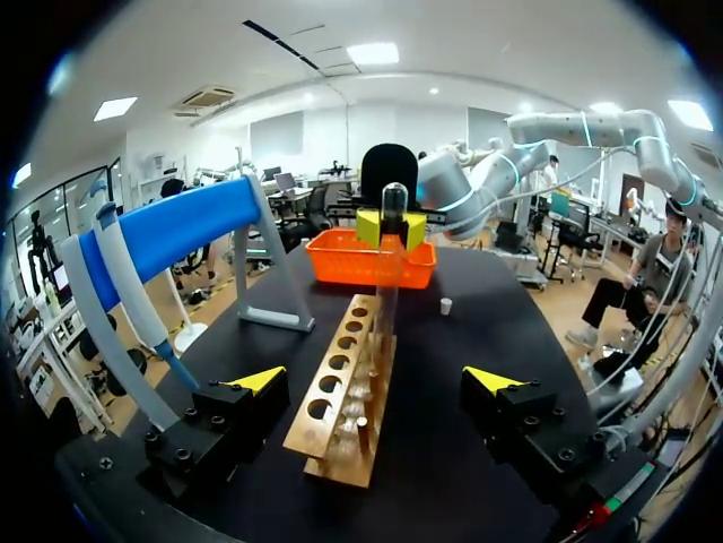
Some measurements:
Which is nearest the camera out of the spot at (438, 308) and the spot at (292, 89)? The spot at (438, 308)
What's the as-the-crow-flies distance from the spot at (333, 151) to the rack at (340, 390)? 5502 mm
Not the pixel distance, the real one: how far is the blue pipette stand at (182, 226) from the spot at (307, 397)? 215 mm
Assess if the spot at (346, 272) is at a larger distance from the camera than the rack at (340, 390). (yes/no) Yes
